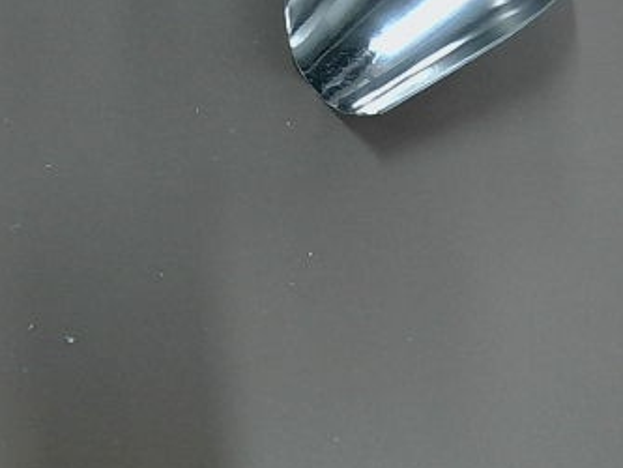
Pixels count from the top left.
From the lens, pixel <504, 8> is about 385 mm away.
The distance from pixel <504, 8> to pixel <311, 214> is 128 mm.
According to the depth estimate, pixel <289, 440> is 397 mm from the camera.
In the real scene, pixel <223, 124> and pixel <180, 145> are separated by 22 mm, point to point.
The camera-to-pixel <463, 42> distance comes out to 386 mm.
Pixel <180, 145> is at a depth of 412 mm.
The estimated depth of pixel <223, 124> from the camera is 411 mm.
